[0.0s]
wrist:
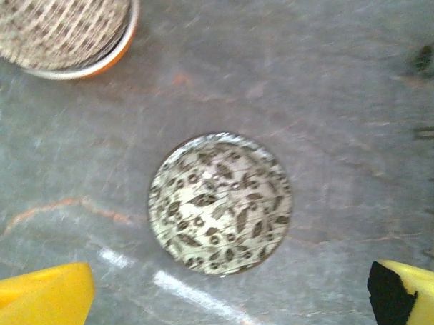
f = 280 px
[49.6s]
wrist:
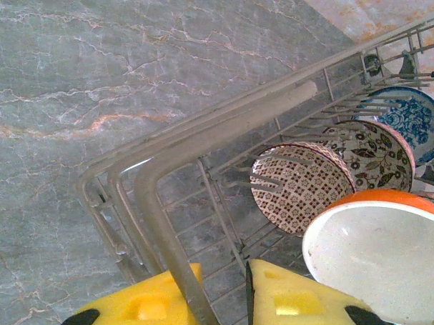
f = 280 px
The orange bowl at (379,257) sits 187 millimeters from the gripper's fingertips.
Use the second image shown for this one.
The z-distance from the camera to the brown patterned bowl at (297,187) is 317 millimeters.
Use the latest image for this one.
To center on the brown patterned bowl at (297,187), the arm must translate right.
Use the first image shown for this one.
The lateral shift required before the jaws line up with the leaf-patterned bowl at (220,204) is 9 millimeters left.
